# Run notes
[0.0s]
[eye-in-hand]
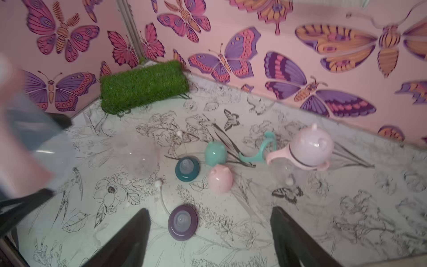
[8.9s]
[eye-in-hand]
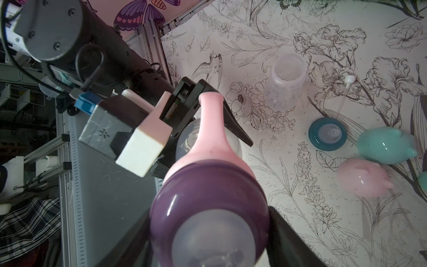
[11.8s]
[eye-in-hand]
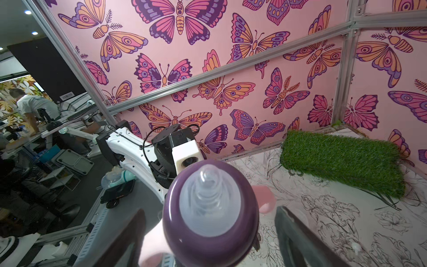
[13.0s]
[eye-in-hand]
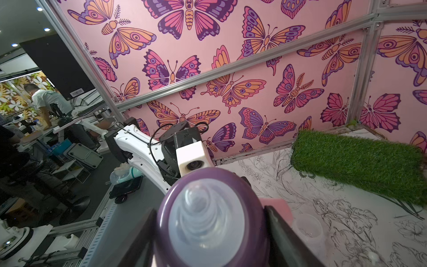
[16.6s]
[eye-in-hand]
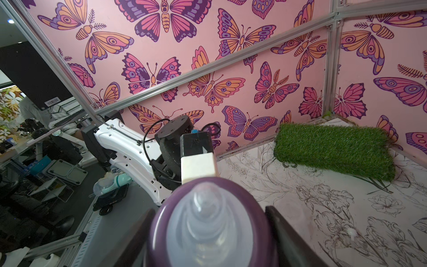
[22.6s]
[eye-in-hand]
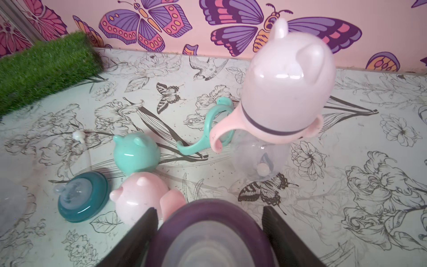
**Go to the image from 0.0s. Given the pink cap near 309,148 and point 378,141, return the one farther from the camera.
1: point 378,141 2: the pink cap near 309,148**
1

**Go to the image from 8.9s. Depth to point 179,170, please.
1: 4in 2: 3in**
2

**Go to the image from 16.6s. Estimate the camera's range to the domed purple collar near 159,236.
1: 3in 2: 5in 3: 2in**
1

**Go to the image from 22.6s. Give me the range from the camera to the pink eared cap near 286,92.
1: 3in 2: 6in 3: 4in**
3

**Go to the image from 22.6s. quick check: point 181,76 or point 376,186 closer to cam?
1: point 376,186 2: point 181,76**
1

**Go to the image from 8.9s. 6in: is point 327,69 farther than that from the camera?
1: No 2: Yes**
2

